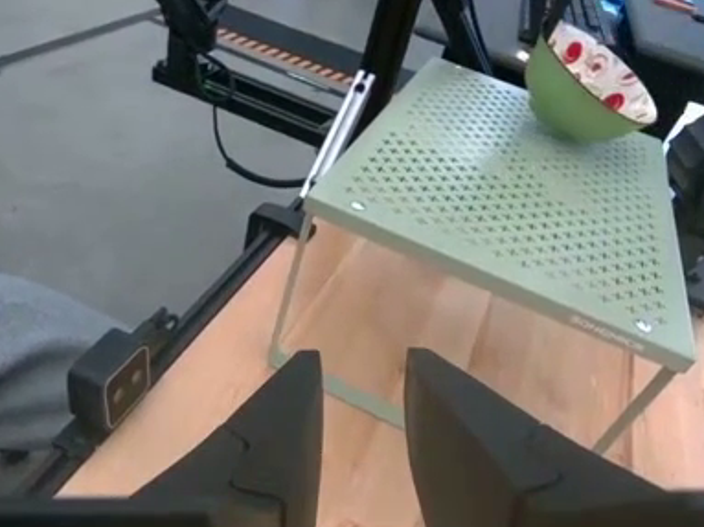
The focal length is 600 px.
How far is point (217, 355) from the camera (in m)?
0.451
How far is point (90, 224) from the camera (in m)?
1.865
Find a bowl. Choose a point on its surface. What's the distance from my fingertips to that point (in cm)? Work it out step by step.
Where the fingertips would meet: at (368, 375), depth ≈ 10.9 cm
Bowl: at (592, 101), depth ≈ 45.5 cm
Forward = object depth - fingertip depth = 45.5 - 10.9 = 34.6 cm
Right of the fingertips ≈ 20.6 cm
Down from the fingertips ≈ -15.1 cm
Distance = √(forward² + right² + down²) = √(34.6² + 20.6² + (-15.1)²) = 43.0 cm
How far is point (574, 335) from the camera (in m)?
0.558
